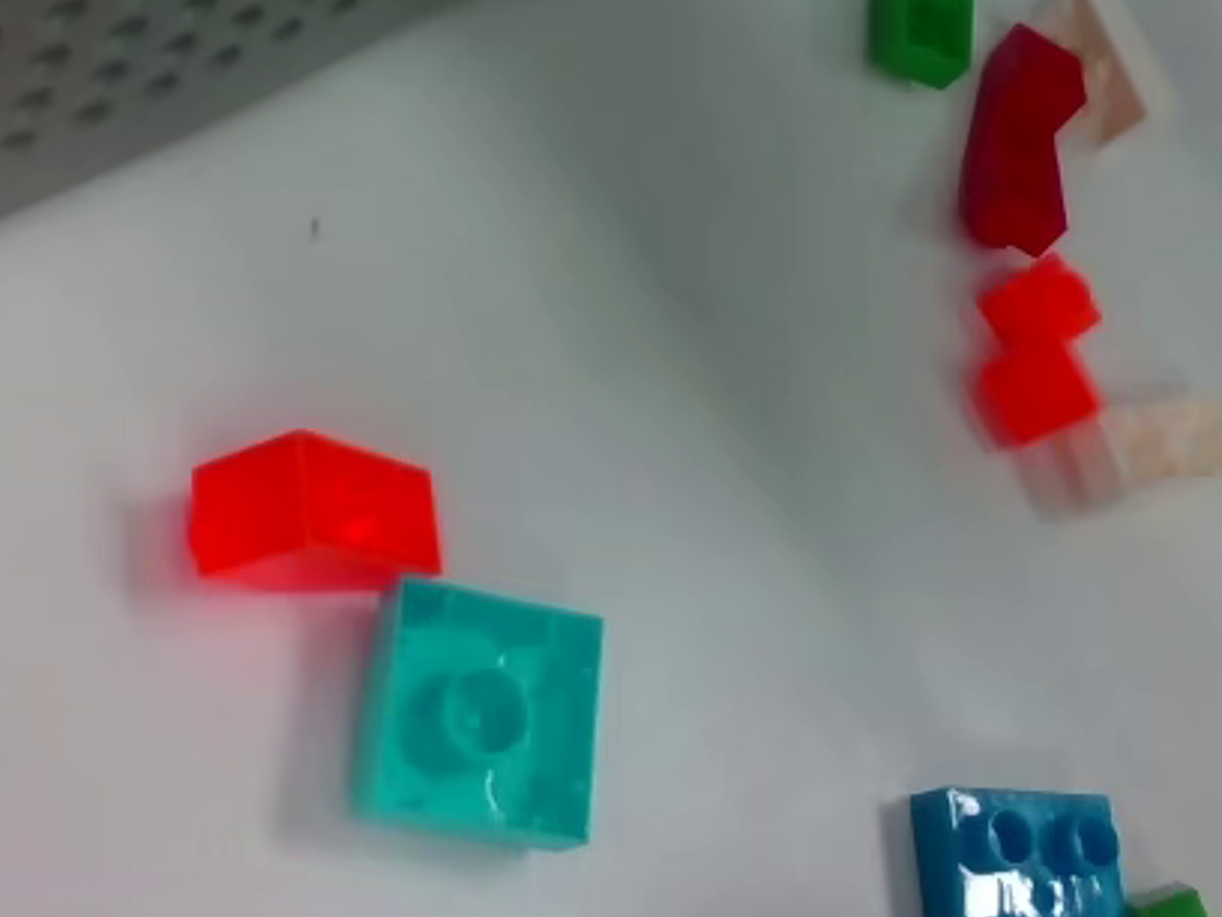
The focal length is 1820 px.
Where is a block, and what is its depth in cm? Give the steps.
Position in the image: (486, 684)
Endpoints: (467, 835), (502, 598)
Apparent size = sqrt((502 - 467)^2 + (835 - 598)^2) = 240 px
Actual size ≈ 3.3 cm
Distance = focal length * actual size / apparent size = 1820 * 3.3 / 240 = 25.0 cm
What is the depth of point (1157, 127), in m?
0.38
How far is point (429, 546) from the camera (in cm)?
25.9
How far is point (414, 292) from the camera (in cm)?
28.6
